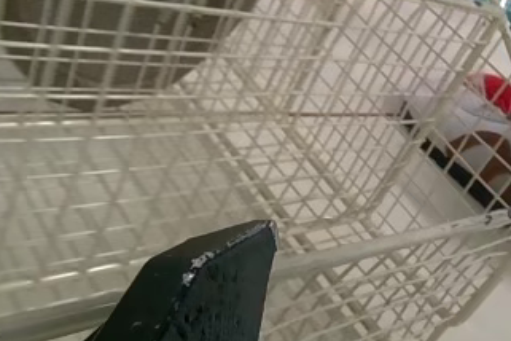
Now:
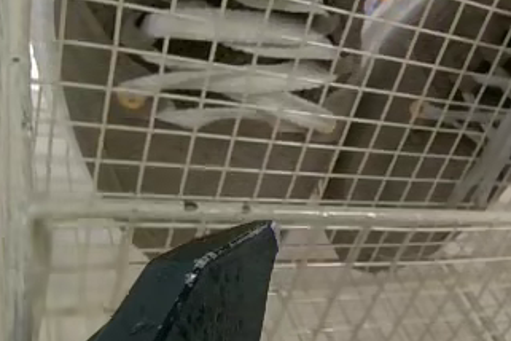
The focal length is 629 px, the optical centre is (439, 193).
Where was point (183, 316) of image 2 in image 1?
on the gripper
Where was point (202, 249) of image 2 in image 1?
on the gripper
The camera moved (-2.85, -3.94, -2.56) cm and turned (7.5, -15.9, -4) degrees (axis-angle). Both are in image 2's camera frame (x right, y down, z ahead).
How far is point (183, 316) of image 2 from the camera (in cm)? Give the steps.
Match in image 1: it moves with the camera, so can't triangulate
Depth by eye ≈ 6.7 cm
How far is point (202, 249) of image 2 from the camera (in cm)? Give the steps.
Match in image 1: it moves with the camera, so can't triangulate
Depth by eye ≈ 7.9 cm
